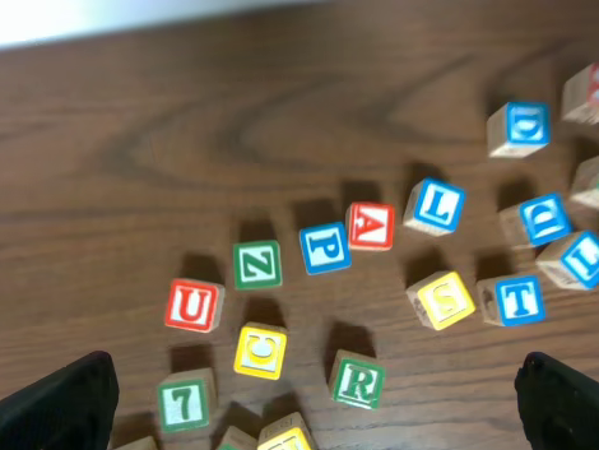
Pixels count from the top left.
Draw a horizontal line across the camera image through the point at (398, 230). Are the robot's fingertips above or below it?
below
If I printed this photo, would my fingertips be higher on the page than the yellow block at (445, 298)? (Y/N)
N
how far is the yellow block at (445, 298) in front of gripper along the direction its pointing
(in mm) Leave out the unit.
158
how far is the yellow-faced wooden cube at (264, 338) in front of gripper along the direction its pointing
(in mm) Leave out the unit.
140
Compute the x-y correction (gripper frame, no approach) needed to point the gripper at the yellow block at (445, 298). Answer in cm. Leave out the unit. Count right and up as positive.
+8.9, -9.1
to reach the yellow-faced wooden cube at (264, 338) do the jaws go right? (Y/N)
N
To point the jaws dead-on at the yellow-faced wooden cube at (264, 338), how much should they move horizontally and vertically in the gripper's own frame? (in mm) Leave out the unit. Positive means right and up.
-31, -110
